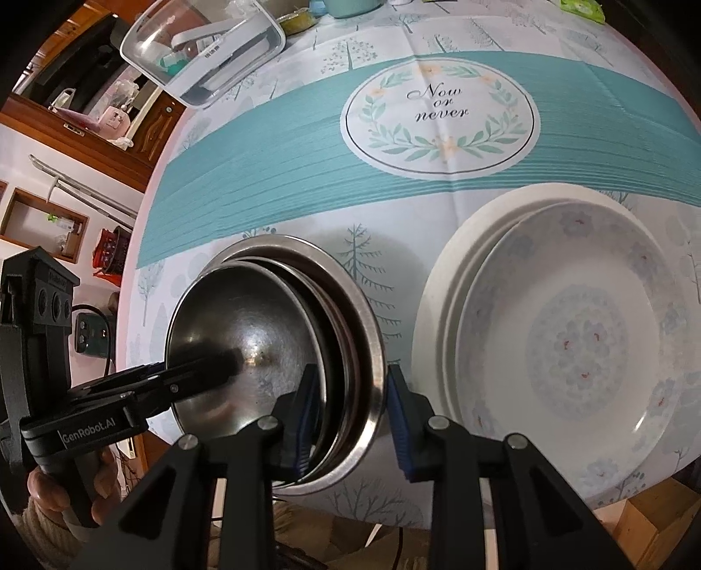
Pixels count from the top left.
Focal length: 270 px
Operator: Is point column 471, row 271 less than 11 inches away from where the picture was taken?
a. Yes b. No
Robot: a
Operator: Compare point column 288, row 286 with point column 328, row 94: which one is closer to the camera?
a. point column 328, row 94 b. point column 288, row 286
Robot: b
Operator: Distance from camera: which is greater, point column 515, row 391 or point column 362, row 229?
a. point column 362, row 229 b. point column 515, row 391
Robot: a
